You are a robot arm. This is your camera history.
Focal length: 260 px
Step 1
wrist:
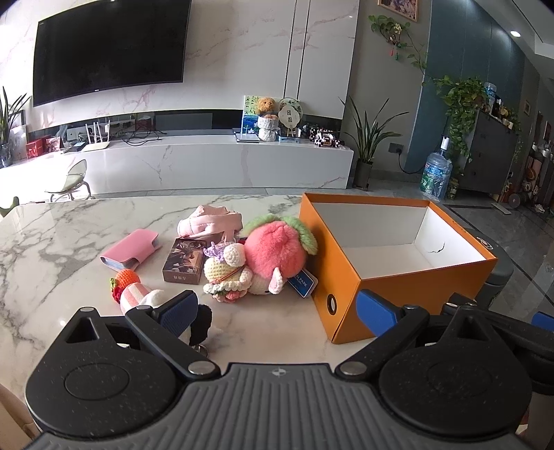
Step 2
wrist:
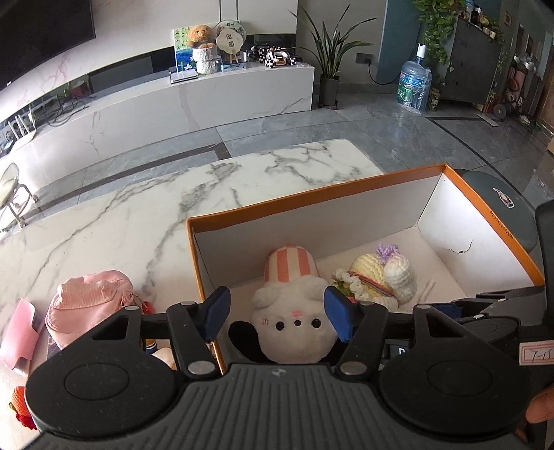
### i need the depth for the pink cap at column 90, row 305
0.18 m

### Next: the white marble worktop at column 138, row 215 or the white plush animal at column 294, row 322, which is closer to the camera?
the white plush animal

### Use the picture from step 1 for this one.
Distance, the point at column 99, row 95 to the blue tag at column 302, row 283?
1.87 m

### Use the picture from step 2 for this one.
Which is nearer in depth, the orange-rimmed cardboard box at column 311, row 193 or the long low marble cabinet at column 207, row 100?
the orange-rimmed cardboard box

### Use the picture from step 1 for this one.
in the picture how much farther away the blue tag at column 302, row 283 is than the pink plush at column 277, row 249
0.05 m

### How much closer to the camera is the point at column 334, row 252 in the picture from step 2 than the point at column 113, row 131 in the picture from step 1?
1.11 m

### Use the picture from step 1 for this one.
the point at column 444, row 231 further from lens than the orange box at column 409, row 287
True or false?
true

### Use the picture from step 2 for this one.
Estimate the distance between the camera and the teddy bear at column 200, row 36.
1.03 m

